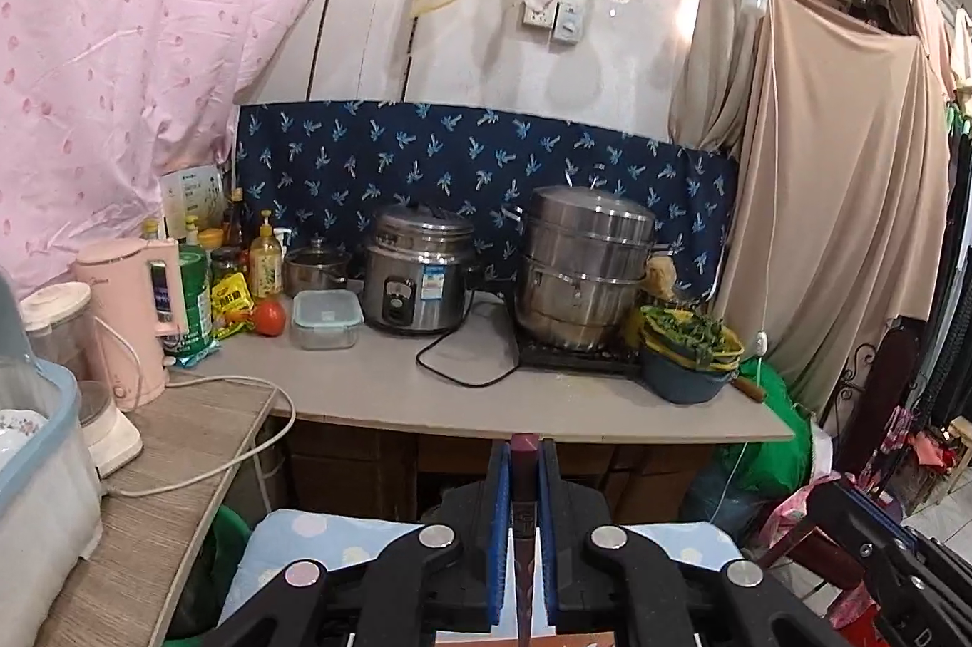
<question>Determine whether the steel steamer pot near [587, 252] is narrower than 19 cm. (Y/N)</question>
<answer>N.</answer>
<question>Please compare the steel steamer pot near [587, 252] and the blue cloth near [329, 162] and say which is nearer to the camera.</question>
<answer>The steel steamer pot.</answer>
